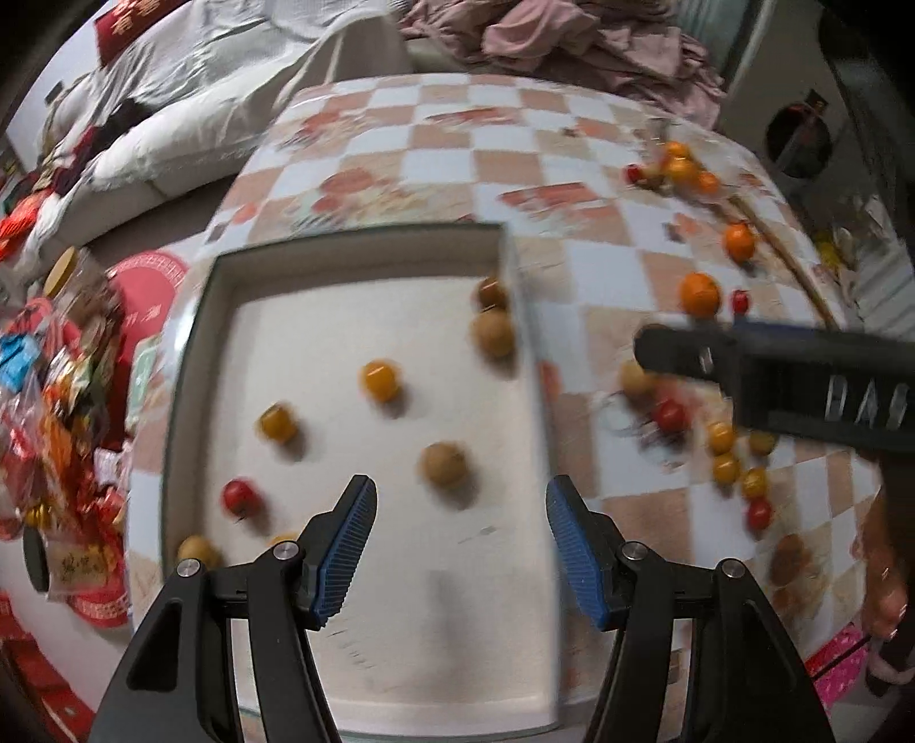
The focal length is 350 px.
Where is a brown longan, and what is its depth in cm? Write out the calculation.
Location: (445, 464)
Opposite edges: (419, 465), (469, 465)
Size in the image = 469 - 419 = 50 px
Physical size: about 2.4 cm
Distance from the camera = focal length * physical size / size in the image = 350 * 2.4 / 50 = 16.8 cm
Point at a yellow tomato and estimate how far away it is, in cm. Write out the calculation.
Location: (380, 379)
Opposite edges: (372, 362), (391, 400)
Size in the image = sqrt((391 - 372)^2 + (400 - 362)^2) = 42 px
Physical size: about 2.2 cm
Distance from the camera = focal length * physical size / size in the image = 350 * 2.2 / 42 = 18.3 cm
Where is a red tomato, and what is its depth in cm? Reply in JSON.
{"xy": [239, 494], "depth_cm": 15.2}
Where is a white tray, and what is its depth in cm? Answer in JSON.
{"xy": [420, 319], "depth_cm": 21.5}
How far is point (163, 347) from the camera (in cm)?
20.8
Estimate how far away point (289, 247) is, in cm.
20.4
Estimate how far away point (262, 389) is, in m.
0.195
